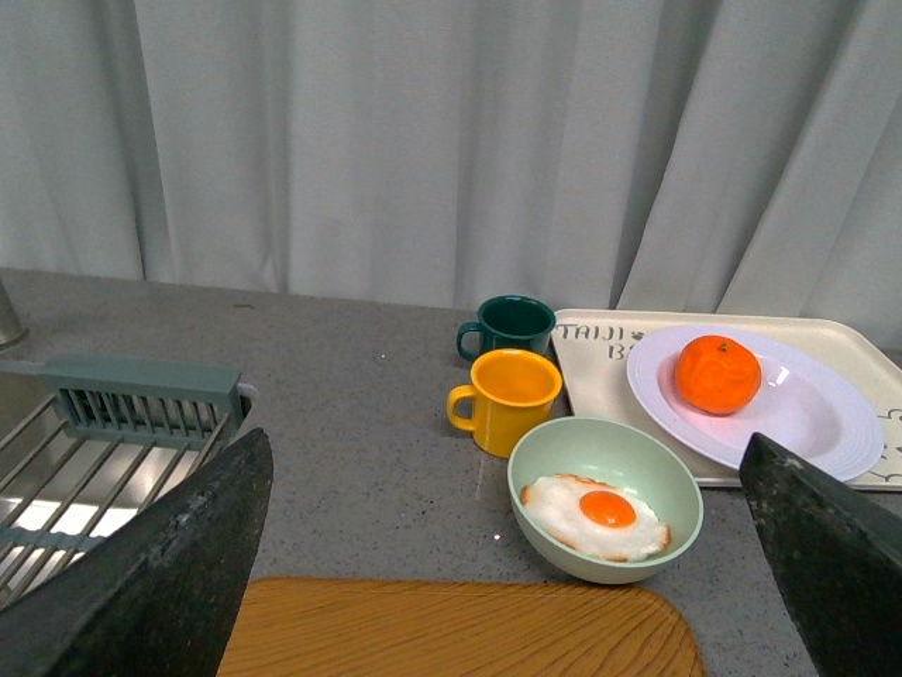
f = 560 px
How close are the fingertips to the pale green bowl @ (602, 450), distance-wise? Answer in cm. 36.8
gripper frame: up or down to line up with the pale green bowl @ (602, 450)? down
